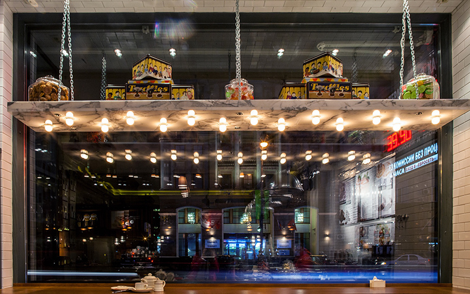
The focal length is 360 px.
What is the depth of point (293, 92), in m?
2.80
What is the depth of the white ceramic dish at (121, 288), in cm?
292.6
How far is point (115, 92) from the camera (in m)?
2.84
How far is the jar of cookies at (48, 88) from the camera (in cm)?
268.8
